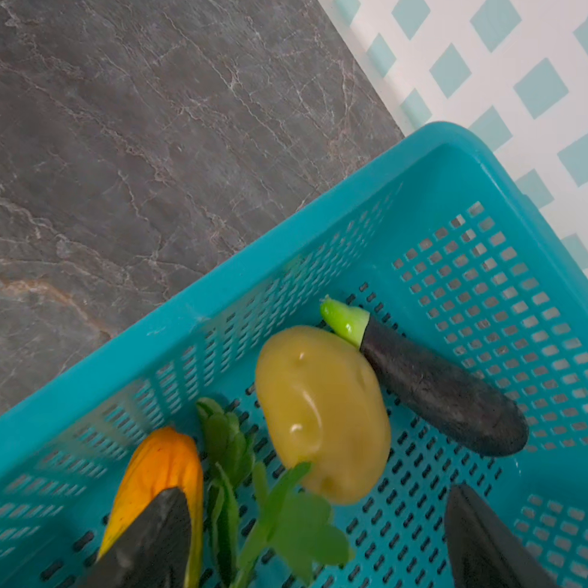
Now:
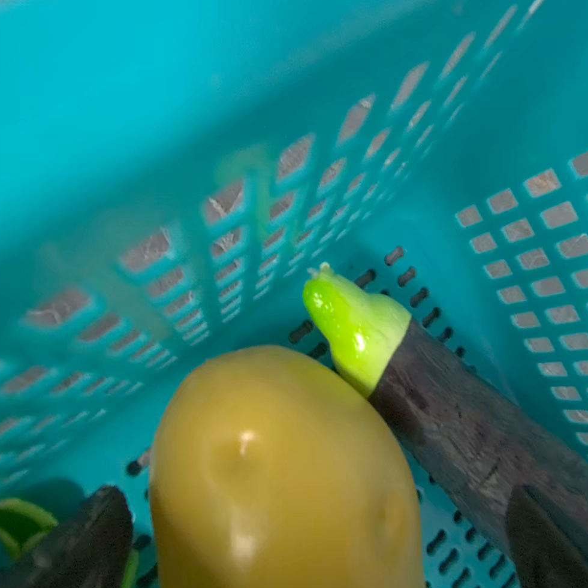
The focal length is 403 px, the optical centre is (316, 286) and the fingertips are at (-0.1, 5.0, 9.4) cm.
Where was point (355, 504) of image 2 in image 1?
[351, 376]
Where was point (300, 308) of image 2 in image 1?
[319, 313]
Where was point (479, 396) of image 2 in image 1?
[409, 346]
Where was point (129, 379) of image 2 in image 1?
[239, 351]
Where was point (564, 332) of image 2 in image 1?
[450, 315]
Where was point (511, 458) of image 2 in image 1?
[429, 374]
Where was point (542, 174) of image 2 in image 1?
[424, 240]
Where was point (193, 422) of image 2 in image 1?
[274, 354]
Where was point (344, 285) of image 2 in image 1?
[339, 304]
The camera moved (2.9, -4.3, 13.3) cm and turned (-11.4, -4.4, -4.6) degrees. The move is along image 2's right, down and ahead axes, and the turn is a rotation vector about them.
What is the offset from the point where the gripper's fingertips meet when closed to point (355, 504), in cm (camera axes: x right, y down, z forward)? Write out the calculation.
Match in image 1: (351, 376)
Lens distortion: small
With the camera's turn undone = (351, 376) rotated by (11.4, 4.4, 4.6) degrees = (377, 299)
Shift in y = 299 - 504 = -205 px
Pixels from centre = 299 - 286 = 13 px
Depth = (focal length · move down - pixels from centre · move ahead) / shift = (403 · (-4.3) - 13 · 13.3) / (-205) = (-1732.9 - 172.9) / (-205) = -1905.8 / (-205) = 9.3 cm
Right of the camera ≈ 0.9 cm
Down from the camera ≈ 4.7 cm
From the fingertips = (right, down, depth) - fingertips = (0.9, 4.7, 9.3) - (-0.1, 5.0, 9.4) = (1.0, -0.3, -0.1) cm
Would closing now pinch that exact spot? yes
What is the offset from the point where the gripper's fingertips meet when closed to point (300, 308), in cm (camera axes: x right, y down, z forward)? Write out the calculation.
Match in image 1: (319, 313)
Lens distortion: small
With the camera's turn undone = (319, 313) rotated by (11.4, 4.4, 4.6) degrees = (351, 234)
Shift in y = 234 - 308 = -74 px
Pixels from centre = 234 - 286 = -52 px
Depth = (focal length · move down - pixels from centre · move ahead) / shift = (403 · (-4.3) - (-52) · 13.3) / (-74) = (-1732.9 - (-691.6)) / (-74) = -1041.3 / (-74) = 14.1 cm
Right of the camera = (x - centre x) · depth / focal length = (300 - 316) · 14.1 / 403 = -0.6 cm
Down from the camera = (y - centre y) · depth / focal length = (308 - 286) · 14.1 / 403 = 0.8 cm
From the fingertips = (right, down, depth) - fingertips = (-0.6, 0.8, 14.1) - (-0.1, 5.0, 9.4) = (-0.5, -4.2, 4.7) cm
Would closing now pinch that exact spot? no
